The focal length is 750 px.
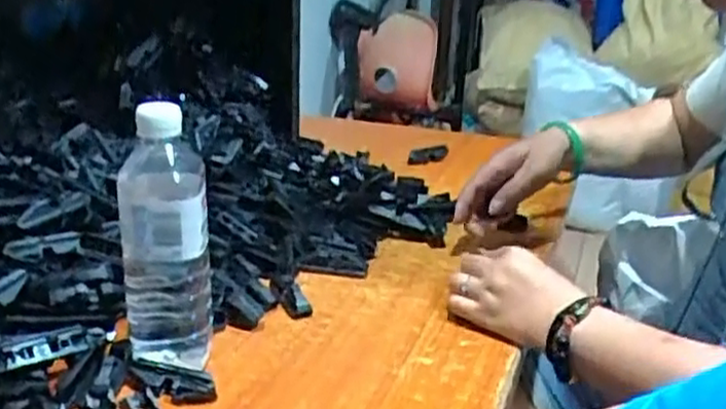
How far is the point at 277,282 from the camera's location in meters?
0.74

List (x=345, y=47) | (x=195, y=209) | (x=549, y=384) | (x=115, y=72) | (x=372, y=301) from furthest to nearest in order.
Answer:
(x=345, y=47) → (x=115, y=72) → (x=549, y=384) → (x=372, y=301) → (x=195, y=209)

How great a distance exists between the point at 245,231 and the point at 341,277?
0.432 ft

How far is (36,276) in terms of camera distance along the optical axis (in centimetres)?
67.1

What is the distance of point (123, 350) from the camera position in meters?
0.61

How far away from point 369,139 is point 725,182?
722 mm

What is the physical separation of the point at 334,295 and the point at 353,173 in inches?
11.18

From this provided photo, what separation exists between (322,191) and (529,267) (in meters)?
0.30

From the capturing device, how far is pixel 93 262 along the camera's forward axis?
68.0 centimetres

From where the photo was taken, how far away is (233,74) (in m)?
1.15

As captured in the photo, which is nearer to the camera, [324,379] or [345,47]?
[324,379]

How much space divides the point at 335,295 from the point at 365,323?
0.05 meters

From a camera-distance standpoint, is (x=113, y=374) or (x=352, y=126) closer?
(x=113, y=374)

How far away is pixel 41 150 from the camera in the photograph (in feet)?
2.97

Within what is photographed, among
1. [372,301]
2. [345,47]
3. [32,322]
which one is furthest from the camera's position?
[345,47]

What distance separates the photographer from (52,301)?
65.7 centimetres

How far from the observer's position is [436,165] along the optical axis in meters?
1.22

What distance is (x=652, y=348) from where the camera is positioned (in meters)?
0.58

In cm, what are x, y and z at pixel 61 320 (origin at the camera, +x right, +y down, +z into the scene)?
(-25.8, 9.9, 64.0)

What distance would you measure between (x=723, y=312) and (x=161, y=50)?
2.845ft

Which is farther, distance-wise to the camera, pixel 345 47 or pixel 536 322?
pixel 345 47

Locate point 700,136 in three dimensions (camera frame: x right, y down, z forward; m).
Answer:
(0.430, -0.087, 0.952)

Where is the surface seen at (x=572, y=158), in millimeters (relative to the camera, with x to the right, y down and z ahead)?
(252, -55, 901)
